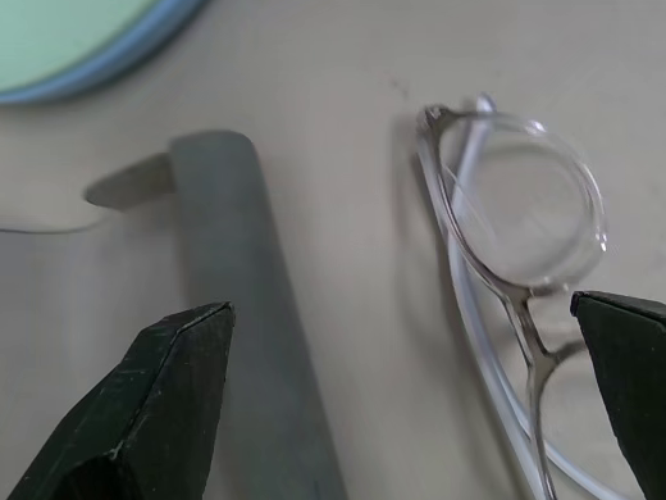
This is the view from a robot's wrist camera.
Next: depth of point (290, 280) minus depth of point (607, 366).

67 mm.

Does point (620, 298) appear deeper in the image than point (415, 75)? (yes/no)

no

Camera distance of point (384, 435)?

Close to 141 mm.

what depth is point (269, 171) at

The camera is 164 mm from point (269, 171).

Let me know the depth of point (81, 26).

Its depth is about 181 mm.

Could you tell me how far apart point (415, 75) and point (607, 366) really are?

That's roughly 101 mm.

